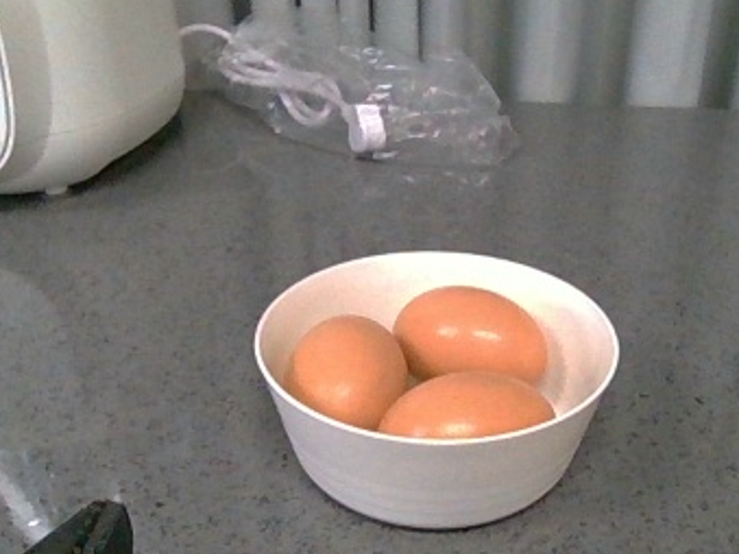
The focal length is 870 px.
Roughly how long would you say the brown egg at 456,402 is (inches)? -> 1.9 in
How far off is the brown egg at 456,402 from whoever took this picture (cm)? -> 25.8 cm
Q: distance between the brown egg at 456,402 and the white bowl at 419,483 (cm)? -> 2.6 cm
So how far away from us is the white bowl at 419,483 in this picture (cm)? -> 25.1 cm
